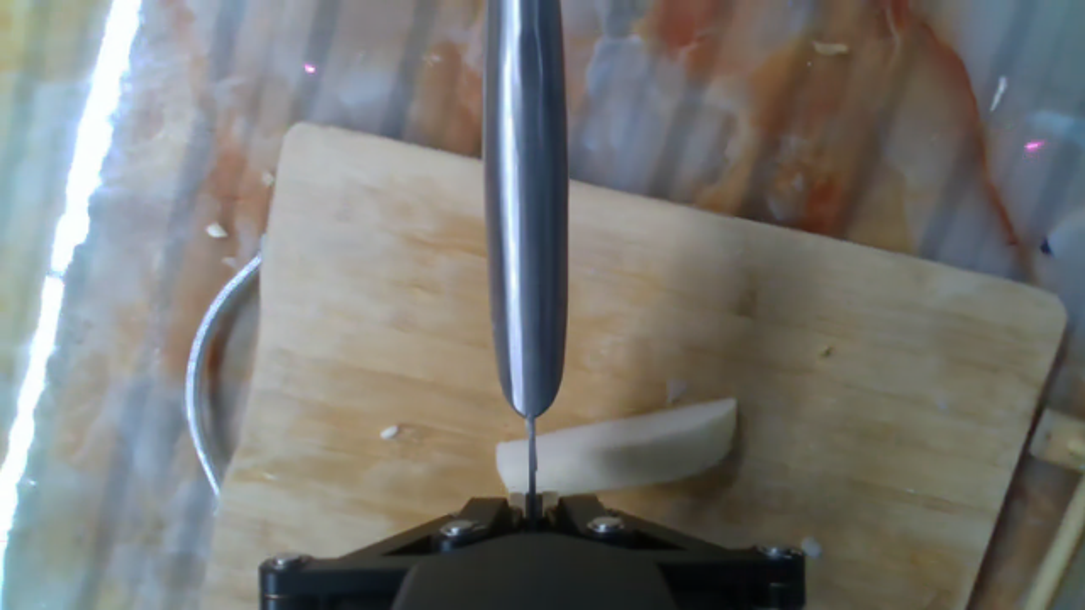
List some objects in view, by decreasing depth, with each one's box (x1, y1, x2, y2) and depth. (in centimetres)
white vegetable piece: [666, 380, 688, 405]; 32.9 cm
wooden cutting board: [205, 125, 1065, 610]; 32.6 cm
white vegetable piece: [497, 398, 737, 495]; 31.8 cm

